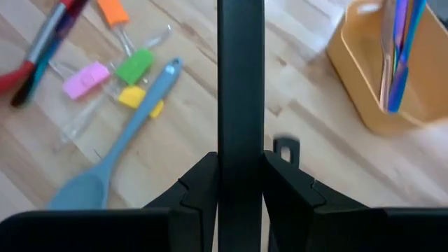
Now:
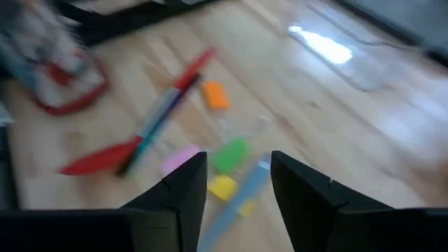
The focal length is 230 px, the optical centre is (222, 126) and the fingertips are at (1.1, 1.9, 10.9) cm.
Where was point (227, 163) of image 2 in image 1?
[133, 74]
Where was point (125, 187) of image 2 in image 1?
[25, 116]
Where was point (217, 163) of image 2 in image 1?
[123, 76]
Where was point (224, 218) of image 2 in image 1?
[135, 123]
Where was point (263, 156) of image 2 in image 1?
[170, 62]
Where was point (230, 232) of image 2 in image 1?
[143, 133]
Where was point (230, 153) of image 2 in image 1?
[136, 65]
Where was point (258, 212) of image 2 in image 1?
[168, 110]
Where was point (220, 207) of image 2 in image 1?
[131, 114]
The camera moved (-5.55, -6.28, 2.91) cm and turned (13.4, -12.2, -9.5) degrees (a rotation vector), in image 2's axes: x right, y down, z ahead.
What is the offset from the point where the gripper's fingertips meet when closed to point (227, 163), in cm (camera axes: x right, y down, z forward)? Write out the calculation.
Same point in image 1: (133, 74)
Lens distortion: small
Without the rotation = (133, 74) rotated by (-13.4, 12.2, 9.5) degrees = (192, 121)
Disparity in y = 121 - 163 = -42 px
Pixels from centre = 121 - 126 = -5 px
Depth = (focal length × move down - pixels from centre × move ahead) / disparity = (230 × (-6.28) - (-5) × 2.91) / (-42) = (-1444.4 - (-14.55)) / (-42) = -1429.85 / (-42) = 34.0 cm
Right of the camera = (x - centre x) × depth / focal length = (227 - 222) × 34.0 / 230 = 0.7 cm
Down from the camera = (y - centre y) × depth / focal length = (163 - 126) × 34.0 / 230 = 5.5 cm
From the fingertips = (right, down, depth) - fingertips = (0.7, 5.5, 34.0) - (1.1, 1.9, 10.9) = (-0.4, 3.6, 23.1) cm
Would the fingertips close on that exact spot? no
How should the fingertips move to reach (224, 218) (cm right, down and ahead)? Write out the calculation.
Same point in image 1: (135, 123)
Lens distortion: small
Without the rotation = (135, 123) rotated by (-13.4, 12.2, 9.5) degrees = (184, 166)
Disparity in y = 166 - 218 = -52 px
Pixels from centre = 166 - 126 = 40 px
Depth = (focal length × move down - pixels from centre × move ahead) / disparity = (230 × (-6.28) - 40 × 2.91) / (-52) = (-1444.4 - 116.4) / (-52) = -1560.8 / (-52) = 30.0 cm
Right of the camera ≈ 0.2 cm
Down from the camera ≈ 12.2 cm
From the fingertips = (right, down, depth) - fingertips = (0.2, 12.2, 30.0) - (1.1, 1.9, 10.9) = (-0.9, 10.3, 19.1) cm
Would the fingertips close on that exact spot? no
